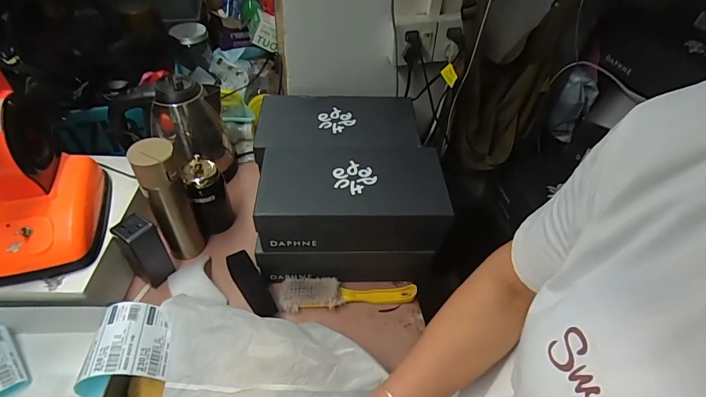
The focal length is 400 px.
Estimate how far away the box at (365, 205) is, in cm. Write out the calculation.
Edges: (254, 209), (452, 209)
Actual span across the line of sight: about 33.2 cm
Span in the image = 452 - 254 = 198 px
Distance = focal length * actual span / span in the image = 400 * 33.2 / 198 = 67.1 cm
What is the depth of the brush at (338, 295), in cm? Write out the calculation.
Edges: (275, 298), (416, 286)
Actual span across the line of sight: about 24.6 cm
Span in the image = sqrt((416 - 275)^2 + (298 - 286)^2) = 142 px
Distance = focal length * actual span / span in the image = 400 * 24.6 / 142 = 69.3 cm
